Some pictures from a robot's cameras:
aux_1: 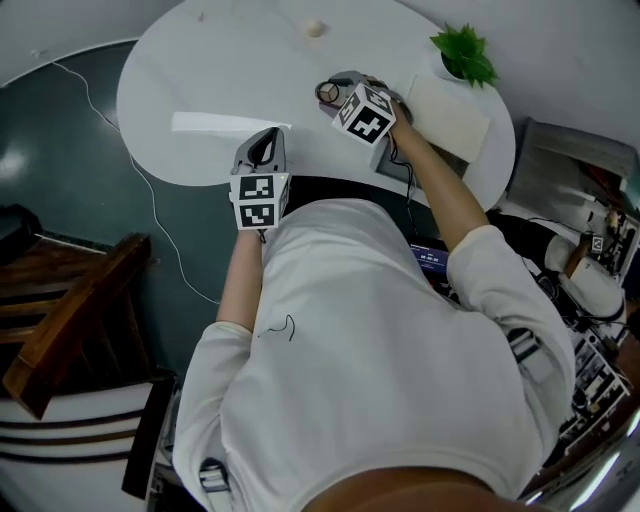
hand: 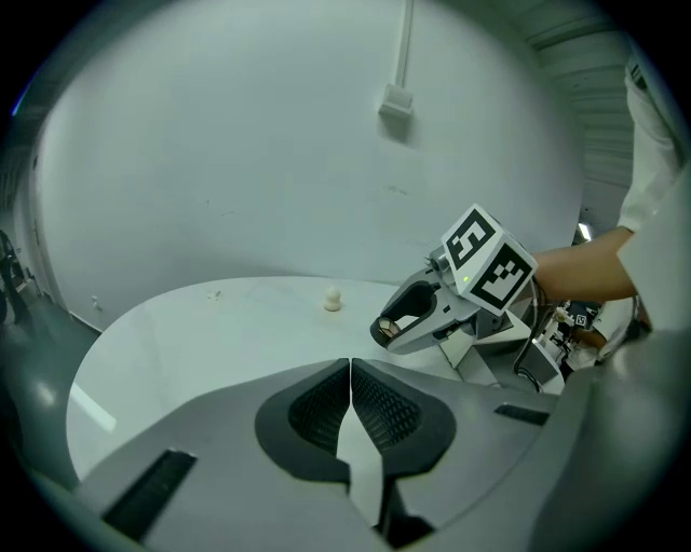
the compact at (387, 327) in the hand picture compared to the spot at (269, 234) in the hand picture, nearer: compact at (387, 327) in the hand picture
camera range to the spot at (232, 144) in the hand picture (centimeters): 32.7
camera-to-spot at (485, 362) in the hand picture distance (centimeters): 21.5
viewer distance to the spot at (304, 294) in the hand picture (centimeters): 41.8
